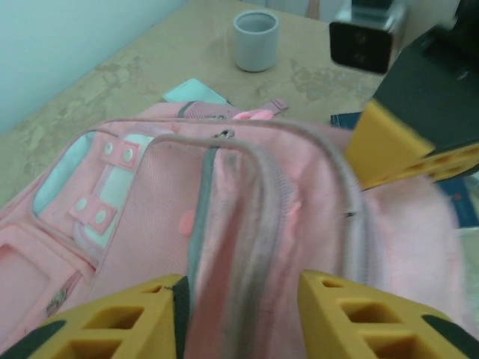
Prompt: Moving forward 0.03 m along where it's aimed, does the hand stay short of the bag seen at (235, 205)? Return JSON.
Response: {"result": true}

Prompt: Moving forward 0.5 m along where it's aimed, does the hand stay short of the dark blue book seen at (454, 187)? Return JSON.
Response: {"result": false}

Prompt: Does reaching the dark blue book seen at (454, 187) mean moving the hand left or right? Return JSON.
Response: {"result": "right"}

